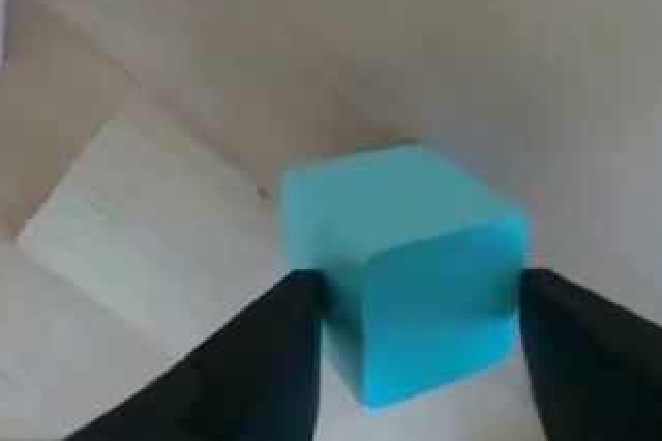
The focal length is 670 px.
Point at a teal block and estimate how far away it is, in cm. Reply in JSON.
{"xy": [406, 299], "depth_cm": 10.0}
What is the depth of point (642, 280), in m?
0.141
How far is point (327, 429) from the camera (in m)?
0.165
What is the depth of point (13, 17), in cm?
12.2
